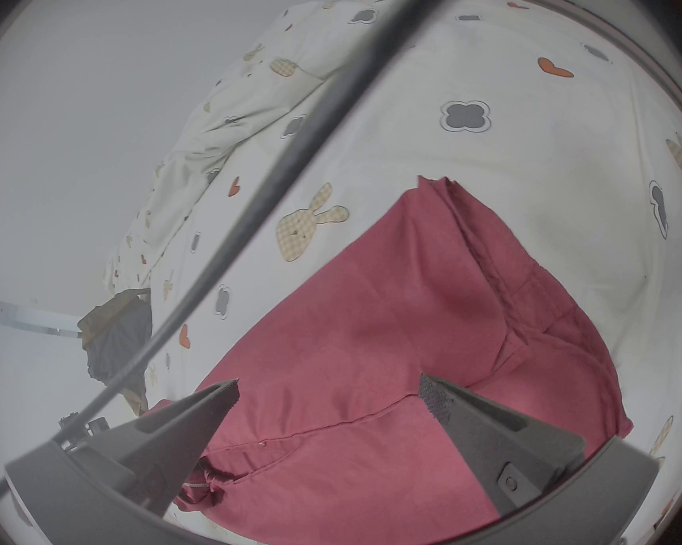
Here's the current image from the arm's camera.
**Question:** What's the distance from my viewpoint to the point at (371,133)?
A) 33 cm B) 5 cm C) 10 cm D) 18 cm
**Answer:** D

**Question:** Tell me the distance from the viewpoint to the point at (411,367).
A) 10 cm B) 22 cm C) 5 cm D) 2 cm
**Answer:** A

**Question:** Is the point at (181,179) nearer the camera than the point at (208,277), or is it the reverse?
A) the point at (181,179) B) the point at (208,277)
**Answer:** B

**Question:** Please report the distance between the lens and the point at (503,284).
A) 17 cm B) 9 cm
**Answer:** B

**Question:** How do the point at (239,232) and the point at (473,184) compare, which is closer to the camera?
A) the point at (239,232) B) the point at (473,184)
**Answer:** B

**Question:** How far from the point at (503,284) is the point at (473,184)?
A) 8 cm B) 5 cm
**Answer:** A

